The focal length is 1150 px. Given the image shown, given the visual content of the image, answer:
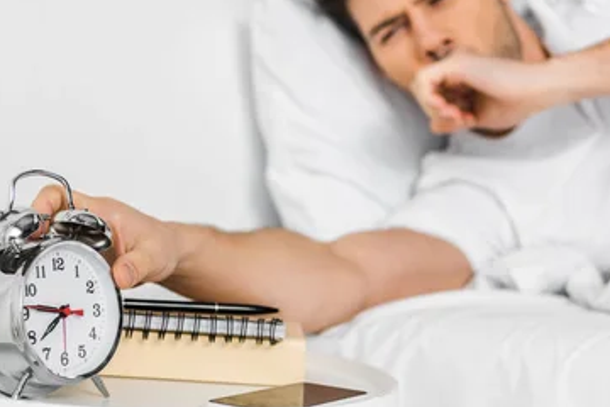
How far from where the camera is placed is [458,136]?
5.54 feet

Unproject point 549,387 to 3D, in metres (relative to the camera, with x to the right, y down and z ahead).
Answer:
(0.24, 0.18, 1.11)

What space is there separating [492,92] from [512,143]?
33 cm

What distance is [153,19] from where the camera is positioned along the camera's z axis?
57.8 inches

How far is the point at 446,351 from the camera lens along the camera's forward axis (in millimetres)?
1205

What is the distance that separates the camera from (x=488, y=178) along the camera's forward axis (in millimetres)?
1629

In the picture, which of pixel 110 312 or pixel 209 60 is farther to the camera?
pixel 209 60

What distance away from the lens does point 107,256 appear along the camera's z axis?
3.25ft

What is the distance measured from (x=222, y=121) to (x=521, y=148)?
42cm

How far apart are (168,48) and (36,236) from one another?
63 cm

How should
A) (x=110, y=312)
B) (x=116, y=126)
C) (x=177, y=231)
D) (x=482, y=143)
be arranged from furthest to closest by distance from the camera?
1. (x=482, y=143)
2. (x=116, y=126)
3. (x=177, y=231)
4. (x=110, y=312)

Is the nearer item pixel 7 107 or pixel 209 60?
pixel 7 107

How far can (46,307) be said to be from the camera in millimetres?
851

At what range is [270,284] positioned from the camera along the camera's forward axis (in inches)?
50.1

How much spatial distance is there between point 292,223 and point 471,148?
1.00 ft

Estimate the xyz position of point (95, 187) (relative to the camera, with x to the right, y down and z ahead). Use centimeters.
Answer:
(-25, -2, 138)

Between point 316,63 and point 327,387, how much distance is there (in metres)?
0.77

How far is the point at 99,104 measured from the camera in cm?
139

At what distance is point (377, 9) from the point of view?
1.61 meters

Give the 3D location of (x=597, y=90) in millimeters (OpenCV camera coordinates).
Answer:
(344, -132, 1364)

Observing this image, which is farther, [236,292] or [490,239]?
[490,239]

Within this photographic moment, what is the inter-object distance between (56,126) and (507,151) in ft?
2.14

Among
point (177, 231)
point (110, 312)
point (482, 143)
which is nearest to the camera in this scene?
point (110, 312)
